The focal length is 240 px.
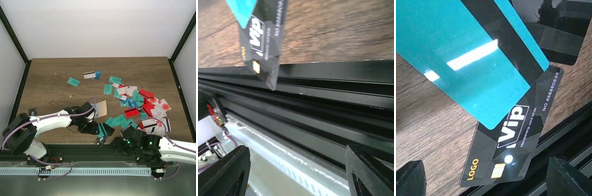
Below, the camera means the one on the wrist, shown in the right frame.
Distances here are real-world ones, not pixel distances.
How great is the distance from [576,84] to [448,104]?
0.096 m

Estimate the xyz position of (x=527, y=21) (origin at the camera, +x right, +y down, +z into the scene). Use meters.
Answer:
(0.018, -0.041, 0.127)

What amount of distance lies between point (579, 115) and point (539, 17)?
0.104m

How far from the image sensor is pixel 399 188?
0.068 meters

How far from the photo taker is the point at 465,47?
0.113 meters

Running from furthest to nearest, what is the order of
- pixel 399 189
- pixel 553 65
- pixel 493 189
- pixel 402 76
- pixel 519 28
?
pixel 493 189
pixel 553 65
pixel 519 28
pixel 402 76
pixel 399 189

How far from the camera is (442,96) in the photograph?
4.63 inches

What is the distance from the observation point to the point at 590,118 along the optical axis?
0.212 metres

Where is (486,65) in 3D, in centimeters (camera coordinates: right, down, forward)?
(-0.4, -1.7, 12.3)

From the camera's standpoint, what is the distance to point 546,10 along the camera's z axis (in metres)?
0.130

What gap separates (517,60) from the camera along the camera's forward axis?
0.434 ft

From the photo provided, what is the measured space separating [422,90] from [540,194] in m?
0.138

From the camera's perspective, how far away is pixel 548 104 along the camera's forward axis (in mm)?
161

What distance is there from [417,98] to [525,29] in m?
0.066

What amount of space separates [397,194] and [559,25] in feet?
0.395

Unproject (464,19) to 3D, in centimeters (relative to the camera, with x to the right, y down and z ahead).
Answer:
(-1.4, -3.6, 10.7)

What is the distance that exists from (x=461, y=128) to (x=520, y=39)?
0.058 m

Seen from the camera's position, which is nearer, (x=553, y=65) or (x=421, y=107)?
(x=421, y=107)

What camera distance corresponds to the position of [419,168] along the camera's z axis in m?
0.087

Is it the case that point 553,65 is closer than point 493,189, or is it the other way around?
point 553,65

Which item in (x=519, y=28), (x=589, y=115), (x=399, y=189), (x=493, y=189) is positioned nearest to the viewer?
(x=399, y=189)

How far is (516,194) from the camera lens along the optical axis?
7.44 inches

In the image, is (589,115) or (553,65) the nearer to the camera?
(553,65)
